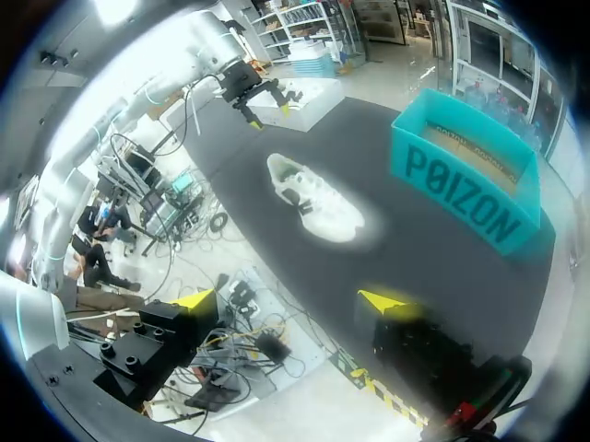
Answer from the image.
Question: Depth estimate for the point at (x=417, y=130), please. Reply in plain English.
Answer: The point at (x=417, y=130) lies at roughly 44.5 cm from the camera.

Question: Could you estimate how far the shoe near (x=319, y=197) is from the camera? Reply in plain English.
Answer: Measured from the camera, the shoe near (x=319, y=197) is 41.6 cm away.

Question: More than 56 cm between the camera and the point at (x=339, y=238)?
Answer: no

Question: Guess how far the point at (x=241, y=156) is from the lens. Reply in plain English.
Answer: The point at (x=241, y=156) lies at roughly 74.0 cm from the camera.

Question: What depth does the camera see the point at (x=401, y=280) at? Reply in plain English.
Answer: From the viewpoint of this photo, the point at (x=401, y=280) is 34.2 cm away.

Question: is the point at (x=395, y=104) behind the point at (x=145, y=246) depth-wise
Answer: no

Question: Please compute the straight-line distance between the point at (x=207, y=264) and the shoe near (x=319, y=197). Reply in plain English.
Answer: Taking depth into account, the point at (x=207, y=264) and the shoe near (x=319, y=197) are 141.3 cm apart.

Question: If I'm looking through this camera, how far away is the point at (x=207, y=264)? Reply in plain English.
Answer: By my estimate, the point at (x=207, y=264) is 153.7 cm from the camera.

